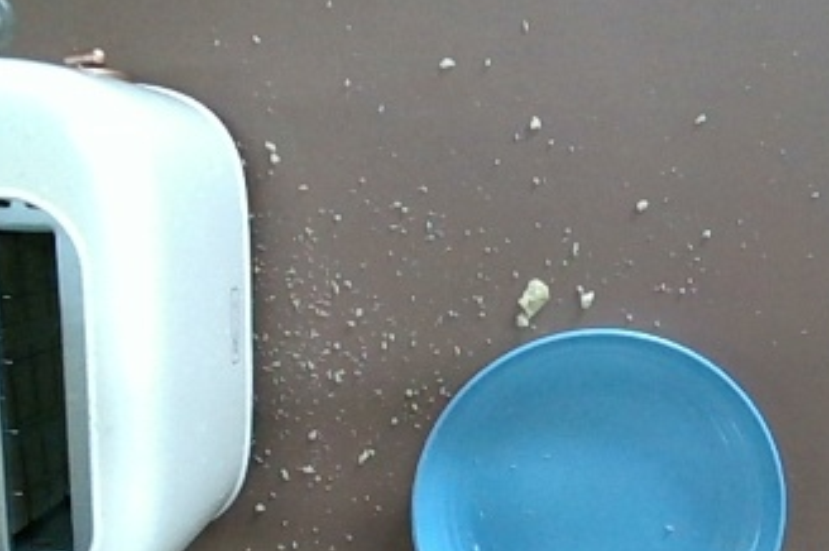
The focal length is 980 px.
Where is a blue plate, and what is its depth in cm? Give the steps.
Pixel: (602, 478)
Edges: (413, 508), (784, 508)
Size in pixels = 784 - 413 = 371 px
True size ≈ 19.7 cm
Depth = focal length · true size / size in pixels = 980 · 19.7 / 371 = 52.0 cm
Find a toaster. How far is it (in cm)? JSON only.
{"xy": [79, 198], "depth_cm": 35.3}
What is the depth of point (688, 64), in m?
0.506
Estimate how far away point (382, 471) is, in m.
0.539
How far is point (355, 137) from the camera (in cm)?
50.9
